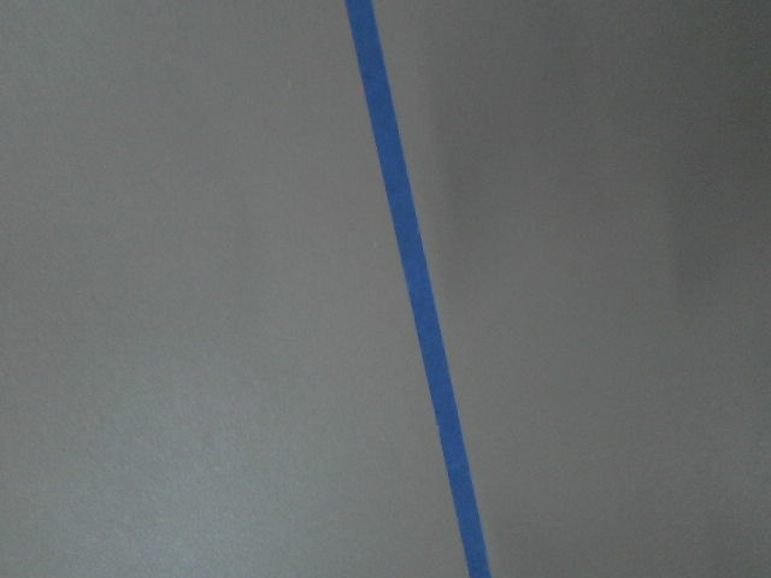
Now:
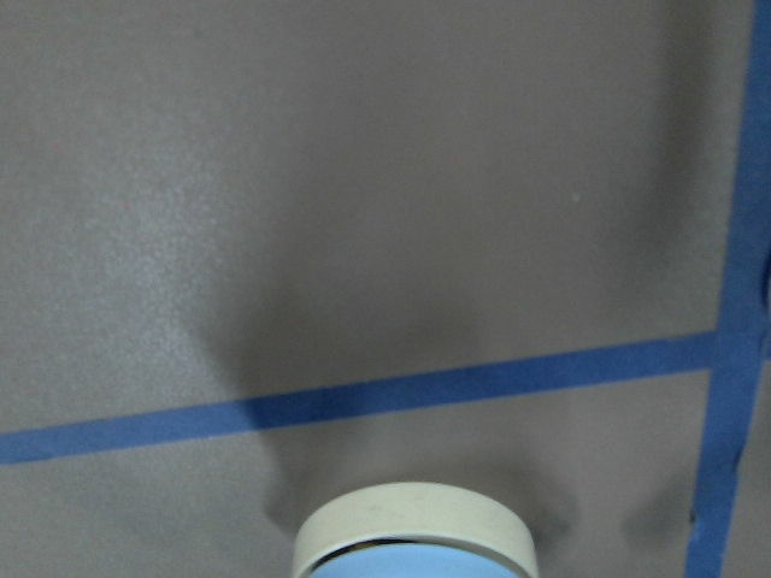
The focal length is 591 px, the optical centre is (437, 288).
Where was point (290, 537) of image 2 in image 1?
out of view
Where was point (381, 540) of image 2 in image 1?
out of view
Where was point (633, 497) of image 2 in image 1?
out of view
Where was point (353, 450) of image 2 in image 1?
out of view
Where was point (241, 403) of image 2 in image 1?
out of view
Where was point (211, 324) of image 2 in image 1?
out of view
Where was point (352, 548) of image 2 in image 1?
out of view
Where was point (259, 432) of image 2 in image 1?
out of view
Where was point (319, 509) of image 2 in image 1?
out of view
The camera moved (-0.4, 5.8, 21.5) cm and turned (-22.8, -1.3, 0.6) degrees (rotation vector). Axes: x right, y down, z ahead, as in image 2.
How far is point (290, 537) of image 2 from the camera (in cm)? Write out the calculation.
Same point in image 1: out of view, so can't triangulate
Estimated depth ≈ 14.4 cm
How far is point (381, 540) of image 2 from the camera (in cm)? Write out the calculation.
Same point in image 1: out of view, so can't triangulate
Estimated depth ≈ 12.0 cm
